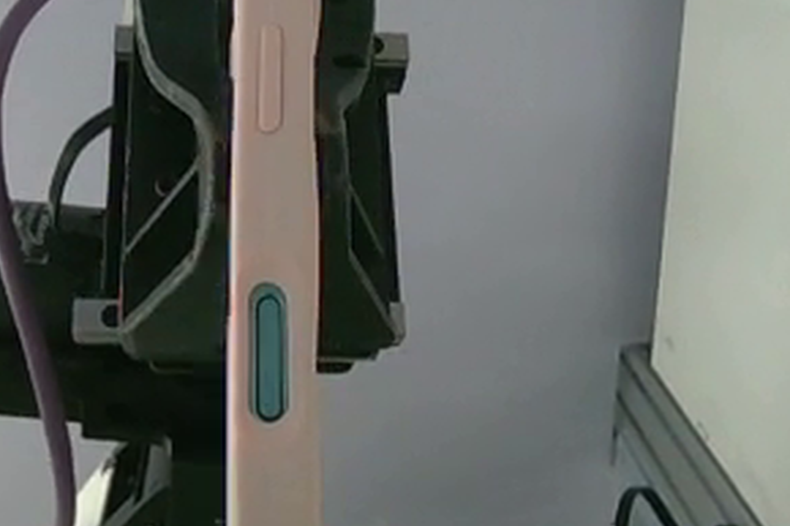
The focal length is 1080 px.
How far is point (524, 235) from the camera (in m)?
0.685
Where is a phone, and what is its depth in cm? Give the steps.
Position in the image: (273, 347)
Edge pixels: (230, 283), (317, 283)
Apparent span = 317 - 230 = 87 px
Physical span ≈ 1.2 cm
Depth = focal length · physical span / apparent span = 1080 · 1.2 / 87 = 14.9 cm
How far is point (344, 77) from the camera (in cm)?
25.5
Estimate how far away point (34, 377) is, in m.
0.335
